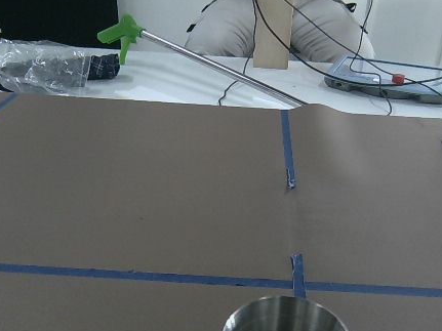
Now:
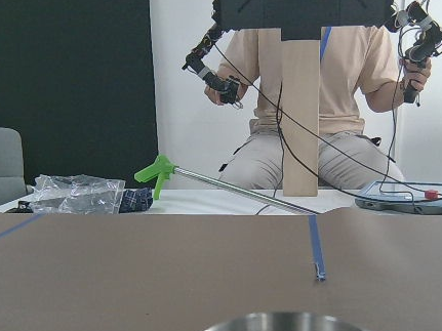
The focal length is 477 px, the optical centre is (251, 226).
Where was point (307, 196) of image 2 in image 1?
[277, 68]
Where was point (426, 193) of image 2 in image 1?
[393, 76]
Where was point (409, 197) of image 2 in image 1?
[377, 79]
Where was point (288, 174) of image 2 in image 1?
[260, 44]
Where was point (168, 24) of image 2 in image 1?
out of view
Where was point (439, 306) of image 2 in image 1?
[388, 219]
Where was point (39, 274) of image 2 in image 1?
[32, 170]
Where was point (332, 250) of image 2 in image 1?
[302, 154]
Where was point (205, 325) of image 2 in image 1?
[193, 232]
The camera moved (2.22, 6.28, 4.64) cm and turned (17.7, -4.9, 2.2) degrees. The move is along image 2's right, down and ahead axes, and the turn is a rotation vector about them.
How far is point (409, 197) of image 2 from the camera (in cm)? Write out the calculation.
Same point in image 1: (377, 79)
Lens distortion: small
Without the rotation = (377, 79) rotated by (-17.7, 4.9, -2.2) degrees = (412, 224)
Shift in y = 224 - 197 = 27 px
Pixels from centre = 224 - 226 = -2 px
Depth = (focal length * move down - pixels from centre * move ahead) / shift = (477 * 6.28 - (-2) * 4.64) / 27 = (2995.56 - (-9.28)) / 27 = 3004.84 / 27 = 111.3 cm
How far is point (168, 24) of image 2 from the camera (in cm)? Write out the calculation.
Same point in image 1: out of view, so can't triangulate
Estimated depth: about 238.4 cm
